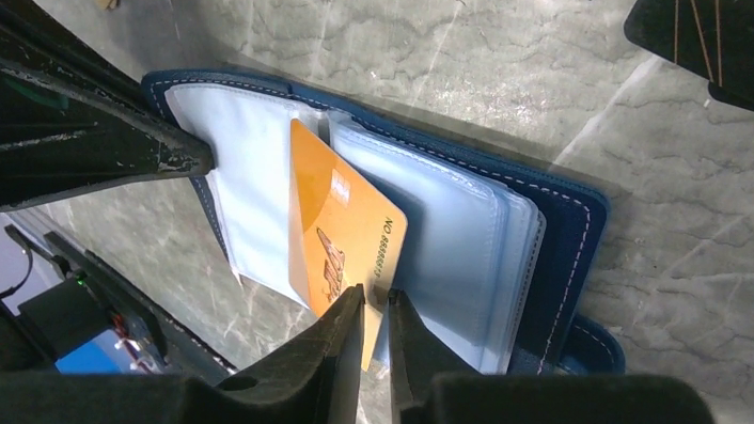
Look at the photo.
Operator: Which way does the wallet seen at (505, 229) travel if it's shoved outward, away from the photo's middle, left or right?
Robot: right
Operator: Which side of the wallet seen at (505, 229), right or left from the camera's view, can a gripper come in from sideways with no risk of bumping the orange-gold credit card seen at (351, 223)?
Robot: right
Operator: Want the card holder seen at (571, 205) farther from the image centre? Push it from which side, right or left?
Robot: left
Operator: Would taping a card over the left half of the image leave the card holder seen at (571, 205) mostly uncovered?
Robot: yes
